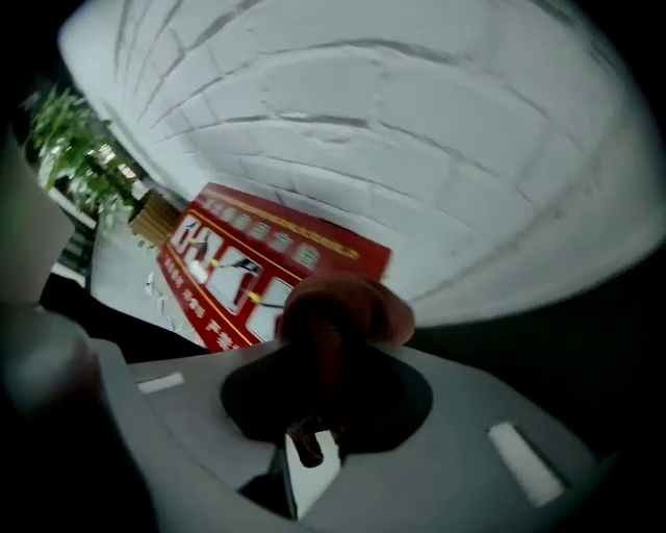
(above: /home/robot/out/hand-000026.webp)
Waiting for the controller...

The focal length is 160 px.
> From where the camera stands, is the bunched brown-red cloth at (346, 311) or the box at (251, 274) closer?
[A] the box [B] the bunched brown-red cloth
B
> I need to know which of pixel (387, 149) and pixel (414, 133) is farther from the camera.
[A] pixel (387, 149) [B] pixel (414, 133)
A
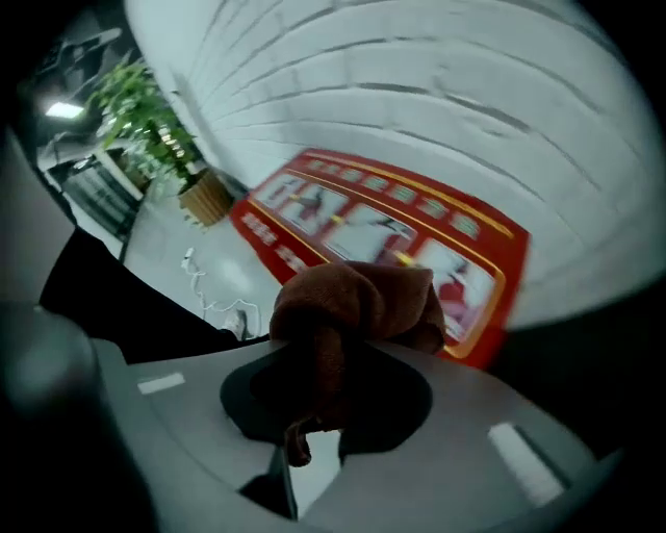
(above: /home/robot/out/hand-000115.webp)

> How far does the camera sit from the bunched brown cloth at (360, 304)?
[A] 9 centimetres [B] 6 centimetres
A
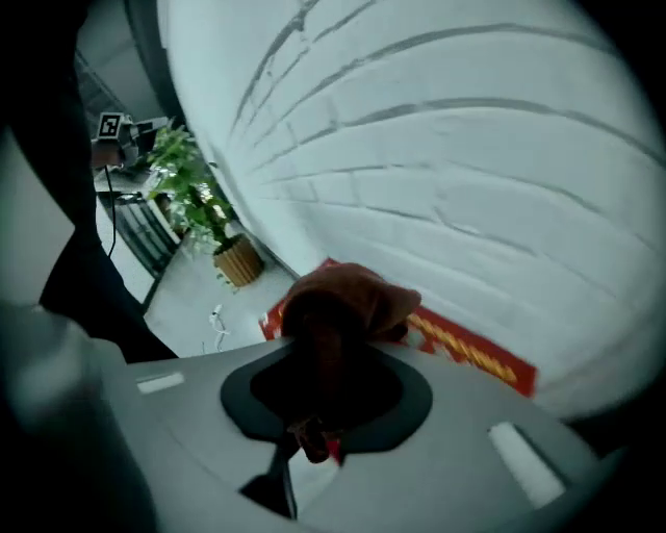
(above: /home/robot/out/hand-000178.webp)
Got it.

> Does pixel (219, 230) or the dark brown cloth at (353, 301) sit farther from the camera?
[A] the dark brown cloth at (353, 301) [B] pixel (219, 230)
B
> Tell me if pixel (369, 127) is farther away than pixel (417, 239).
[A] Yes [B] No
B
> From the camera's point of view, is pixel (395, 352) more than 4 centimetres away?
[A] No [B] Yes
B
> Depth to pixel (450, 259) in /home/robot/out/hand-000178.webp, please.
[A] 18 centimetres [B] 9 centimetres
A
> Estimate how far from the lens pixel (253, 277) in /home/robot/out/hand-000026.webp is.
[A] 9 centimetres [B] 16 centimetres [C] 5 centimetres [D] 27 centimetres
B
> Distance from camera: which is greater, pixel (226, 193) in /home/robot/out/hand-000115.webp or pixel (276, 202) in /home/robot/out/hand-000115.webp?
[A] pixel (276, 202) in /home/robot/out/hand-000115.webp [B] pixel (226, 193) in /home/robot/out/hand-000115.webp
B
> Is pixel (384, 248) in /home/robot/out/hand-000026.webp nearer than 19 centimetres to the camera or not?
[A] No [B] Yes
B
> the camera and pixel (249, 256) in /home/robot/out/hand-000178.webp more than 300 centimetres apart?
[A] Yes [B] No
B
